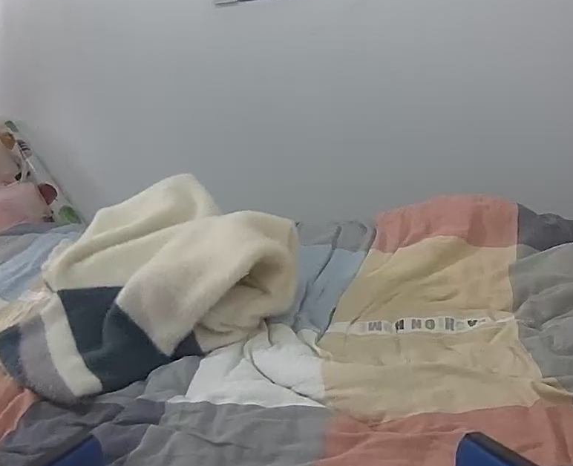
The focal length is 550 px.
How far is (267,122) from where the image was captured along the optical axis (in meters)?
1.956

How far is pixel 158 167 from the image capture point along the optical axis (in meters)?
2.102

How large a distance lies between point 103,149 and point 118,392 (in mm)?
1767

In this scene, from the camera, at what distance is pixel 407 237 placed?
2.800ft

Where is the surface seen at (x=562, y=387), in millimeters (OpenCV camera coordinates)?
(257, 136, 452)

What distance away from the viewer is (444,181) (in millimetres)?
1876

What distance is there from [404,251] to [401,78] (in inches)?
45.82

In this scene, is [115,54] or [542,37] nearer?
[542,37]

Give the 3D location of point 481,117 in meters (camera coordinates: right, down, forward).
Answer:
(0.656, -0.405, 1.777)

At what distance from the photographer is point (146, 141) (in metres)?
2.081

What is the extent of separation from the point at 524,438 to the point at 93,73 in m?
2.061

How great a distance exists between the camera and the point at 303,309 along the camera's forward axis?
2.250 feet

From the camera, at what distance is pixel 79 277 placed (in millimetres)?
644

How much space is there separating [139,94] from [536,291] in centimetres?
174.2

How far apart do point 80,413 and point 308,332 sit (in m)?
0.263

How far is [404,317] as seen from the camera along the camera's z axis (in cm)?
64.1

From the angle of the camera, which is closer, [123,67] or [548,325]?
[548,325]

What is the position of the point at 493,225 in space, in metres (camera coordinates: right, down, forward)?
(0.315, -0.017, 0.804)

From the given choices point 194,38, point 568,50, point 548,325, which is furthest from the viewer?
point 194,38

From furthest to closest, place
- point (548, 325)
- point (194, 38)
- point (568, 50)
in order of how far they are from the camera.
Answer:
1. point (194, 38)
2. point (568, 50)
3. point (548, 325)

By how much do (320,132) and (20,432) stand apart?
1.594 metres

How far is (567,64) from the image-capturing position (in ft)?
5.402

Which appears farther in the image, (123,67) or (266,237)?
(123,67)
